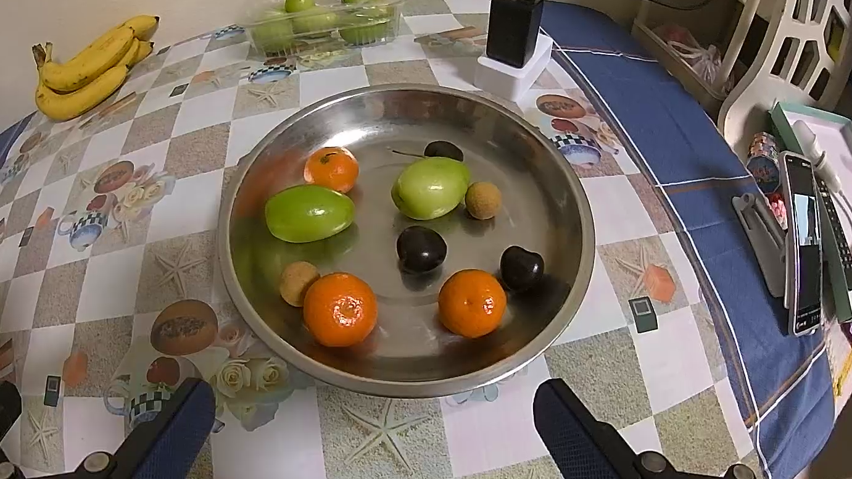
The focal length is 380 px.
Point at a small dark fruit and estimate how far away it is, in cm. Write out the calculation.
Position in the image: (422, 248)
Edges: (397, 249), (446, 249)
Size in the image = 446 - 397 = 49 px
True size ~ 3.0 cm
Depth = focal length * true size / size in the image = 380 * 3.0 / 49 = 23.3 cm
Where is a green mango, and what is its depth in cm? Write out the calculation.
Position in the image: (306, 212)
Edges: (264, 213), (353, 213)
Size in the image = 353 - 264 = 89 px
True size ~ 5.6 cm
Depth = focal length * true size / size in the image = 380 * 5.6 / 89 = 23.9 cm
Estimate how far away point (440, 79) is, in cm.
33.2
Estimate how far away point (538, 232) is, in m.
0.240
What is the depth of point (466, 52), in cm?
35.3
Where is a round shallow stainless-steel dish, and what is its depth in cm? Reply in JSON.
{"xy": [409, 357], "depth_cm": 20.9}
